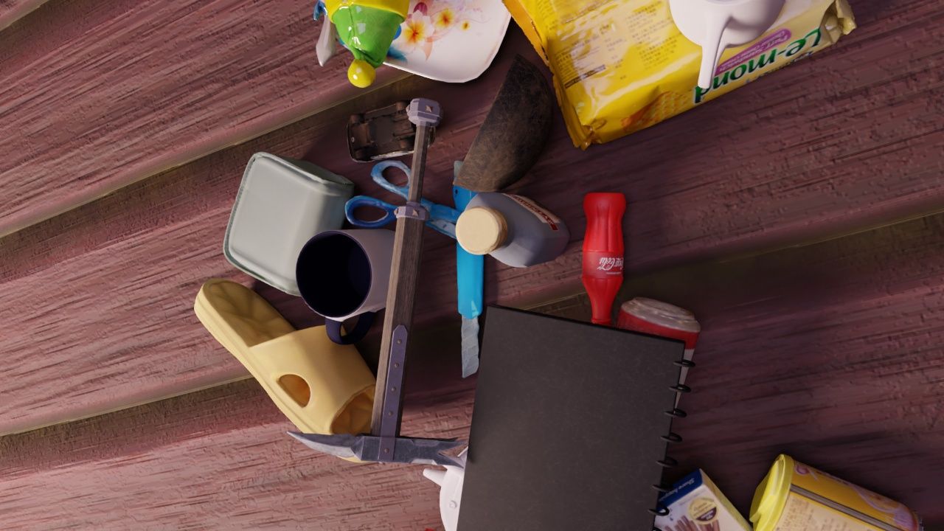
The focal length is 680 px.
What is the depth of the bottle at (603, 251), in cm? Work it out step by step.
Edge pixels: (604, 192), (602, 324)
Physical span ≈ 11.6 cm
Span in pixels = √((604 - 602)² + (324 - 192)²) = 132 px
Distance = focal length · physical span / span in pixels = 680 · 11.6 / 132 = 59.8 cm
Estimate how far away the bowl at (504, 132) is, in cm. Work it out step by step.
Edge pixels: (539, 68), (476, 192)
Physical span ≈ 11.9 cm
Span in pixels = √((539 - 476)² + (192 - 68)²) = 139 px
Distance = focal length · physical span / span in pixels = 680 · 11.9 / 139 = 58.2 cm
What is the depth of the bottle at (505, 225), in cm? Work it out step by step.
Edge pixels: (461, 213), (566, 247)
Physical span ≈ 9.1 cm
Span in pixels = √((566 - 461)² + (247 - 213)²) = 110 px
Distance = focal length · physical span / span in pixels = 680 · 9.1 / 110 = 56.3 cm
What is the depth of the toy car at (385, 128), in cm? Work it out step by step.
Edge pixels: (347, 140), (416, 125)
Physical span ≈ 6.8 cm
Span in pixels = √((416 - 347)² + (140 - 125)²) = 71 px
Distance = focal length · physical span / span in pixels = 680 · 6.8 / 71 = 65.1 cm
